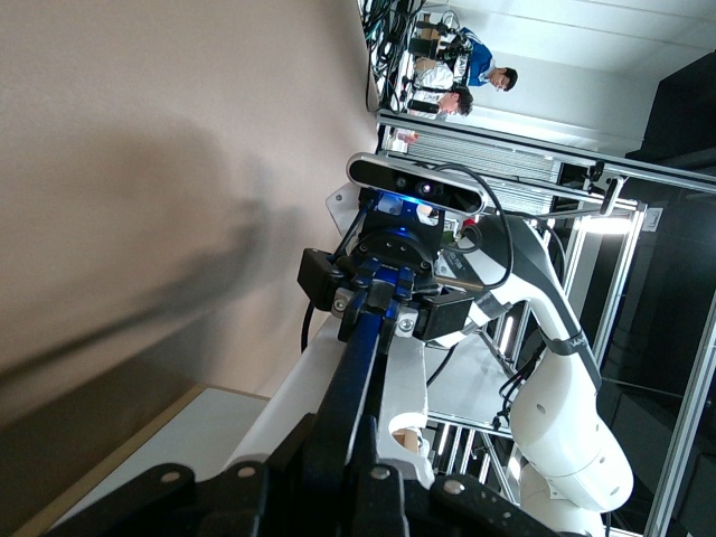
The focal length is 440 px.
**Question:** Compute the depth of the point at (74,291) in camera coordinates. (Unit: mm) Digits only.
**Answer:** 218

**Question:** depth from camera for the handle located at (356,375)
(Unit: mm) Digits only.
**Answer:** 167

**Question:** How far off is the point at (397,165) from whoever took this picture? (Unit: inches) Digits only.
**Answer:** 12.7

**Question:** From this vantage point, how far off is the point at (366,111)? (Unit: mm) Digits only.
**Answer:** 1093

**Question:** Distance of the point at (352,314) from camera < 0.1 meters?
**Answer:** no

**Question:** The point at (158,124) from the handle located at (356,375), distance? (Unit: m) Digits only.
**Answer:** 0.195

